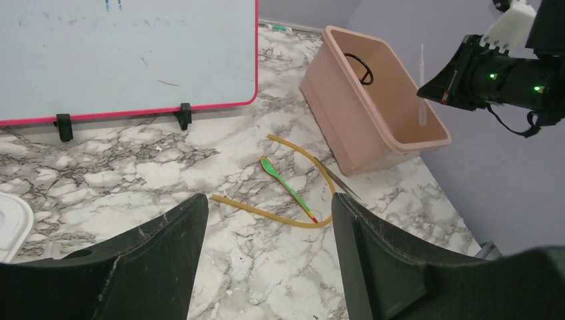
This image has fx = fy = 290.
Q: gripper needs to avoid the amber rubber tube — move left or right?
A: Left.
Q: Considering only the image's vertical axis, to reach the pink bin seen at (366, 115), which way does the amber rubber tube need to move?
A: Up.
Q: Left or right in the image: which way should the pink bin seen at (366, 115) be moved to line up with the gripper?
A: Left.
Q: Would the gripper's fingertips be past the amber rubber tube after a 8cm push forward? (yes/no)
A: No.
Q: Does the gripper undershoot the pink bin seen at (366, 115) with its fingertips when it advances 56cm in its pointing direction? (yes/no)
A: No.
